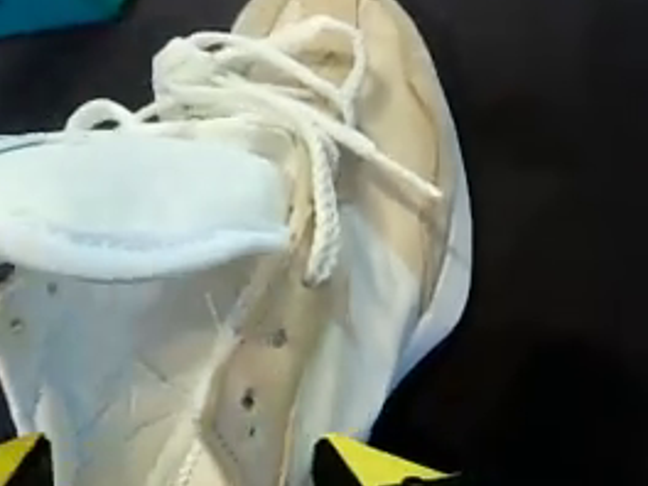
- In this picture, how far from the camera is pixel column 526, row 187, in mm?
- 197 mm.
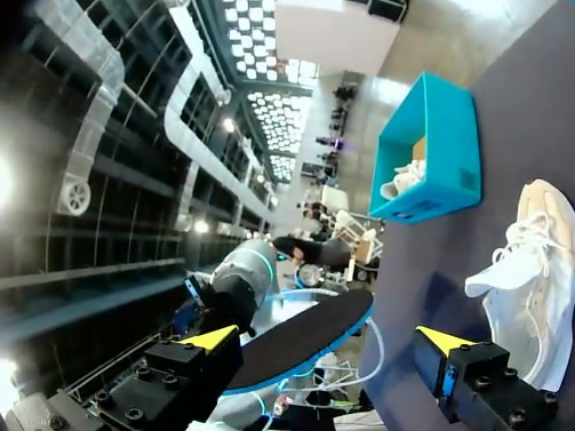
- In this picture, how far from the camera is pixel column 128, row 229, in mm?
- 4311 mm.
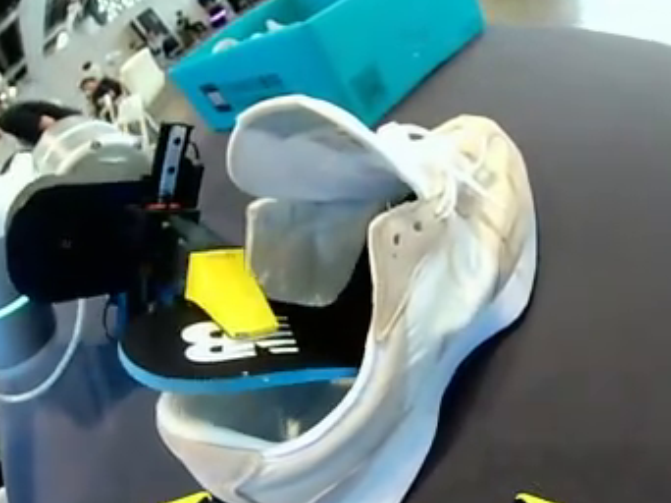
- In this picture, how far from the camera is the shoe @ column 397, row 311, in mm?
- 154 mm.
